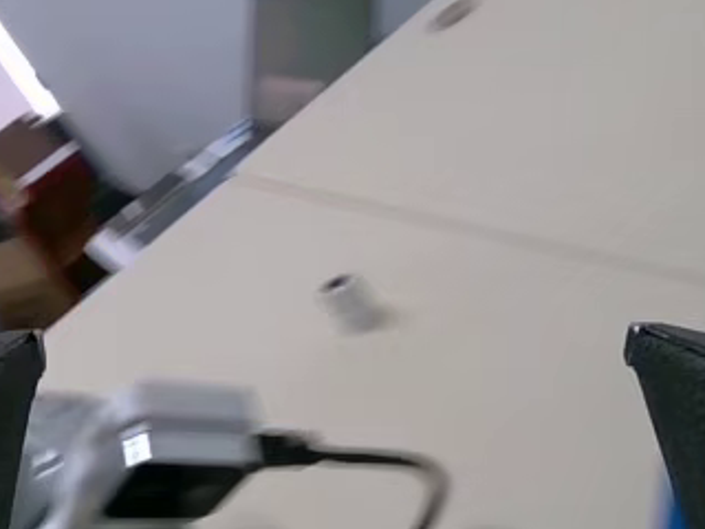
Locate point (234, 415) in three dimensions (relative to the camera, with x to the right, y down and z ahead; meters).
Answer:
(-0.037, 0.047, 0.268)

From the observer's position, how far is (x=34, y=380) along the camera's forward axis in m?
0.096

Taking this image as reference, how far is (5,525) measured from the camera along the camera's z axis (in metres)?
0.084

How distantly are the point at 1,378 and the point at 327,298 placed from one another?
44.6 centimetres

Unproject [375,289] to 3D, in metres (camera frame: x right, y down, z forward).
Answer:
(0.014, 0.016, 0.548)

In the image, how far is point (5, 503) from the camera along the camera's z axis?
84 millimetres

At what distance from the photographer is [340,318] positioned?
0.536 metres

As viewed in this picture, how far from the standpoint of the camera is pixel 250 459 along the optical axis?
265 mm

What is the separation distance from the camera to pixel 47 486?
0.917 ft

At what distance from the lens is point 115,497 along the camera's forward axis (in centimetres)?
24.9

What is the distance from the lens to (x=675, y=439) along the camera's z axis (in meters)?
0.098

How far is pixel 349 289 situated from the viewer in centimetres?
52.7

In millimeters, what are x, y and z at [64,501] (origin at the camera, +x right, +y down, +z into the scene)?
(-88, 73, 258)

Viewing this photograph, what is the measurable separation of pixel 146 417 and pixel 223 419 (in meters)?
0.026
